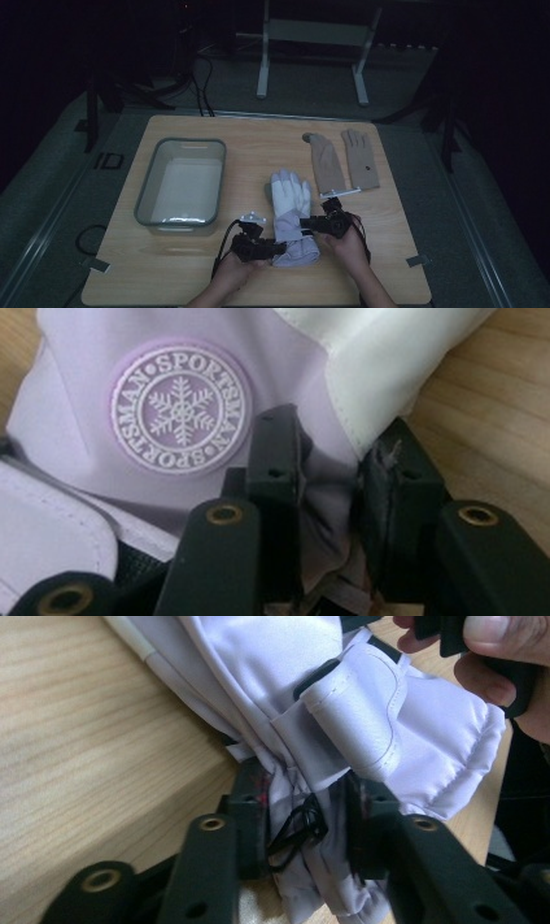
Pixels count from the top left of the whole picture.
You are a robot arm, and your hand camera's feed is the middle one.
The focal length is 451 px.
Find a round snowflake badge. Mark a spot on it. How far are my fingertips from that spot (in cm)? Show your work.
Where the fingertips would meet: at (315, 451), depth ≈ 11.2 cm
Round snowflake badge: at (181, 412), depth ≈ 8.9 cm
Ahead = object depth − fingertip depth = 8.9 − 11.2 = -2.3 cm
Right of the fingertips ≈ -2.9 cm
Down from the fingertips ≈ -0.9 cm
Distance = √(ahead² + right² + down²) = √((-2.3)² + (-2.9)² + (-0.9)²) = 3.8 cm
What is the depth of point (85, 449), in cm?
9.1
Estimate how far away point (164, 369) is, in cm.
8.7
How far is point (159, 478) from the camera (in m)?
0.092
